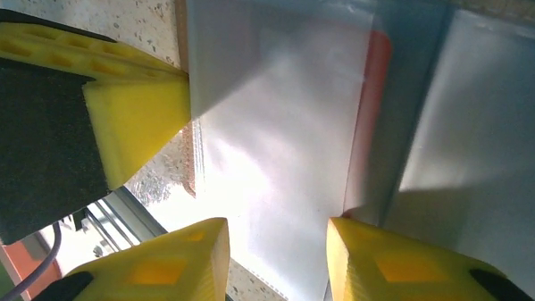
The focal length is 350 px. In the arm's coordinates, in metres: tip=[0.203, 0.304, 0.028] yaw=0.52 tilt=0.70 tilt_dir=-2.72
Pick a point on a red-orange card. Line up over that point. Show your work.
Red-orange card: pixel (377, 102)
Spot straight below the gripper: (302, 214)
Offset right in the picture ≈ 0.019 m
Offset up in the picture ≈ 0.039 m
Picture right, in the arm's axes = (cos(yaw), sin(yaw)) = (cos(0.52), sin(0.52)) = (0.868, 0.497)
Picture up, in the arm's axes = (-sin(yaw), cos(yaw)) = (-0.497, 0.868)
Move = offset right * picture right + offset up * picture up = 0.019 * (0.868, 0.497) + 0.039 * (-0.497, 0.868) = (-0.003, 0.043) m
New position = tip + move = (0.203, 0.304) + (-0.003, 0.043) = (0.200, 0.347) m
Length of the move = sqrt((-0.003)^2 + 0.043^2) = 0.043 m
Lined up already (within 0.02 m)? 0.043 >= 0.02, so no
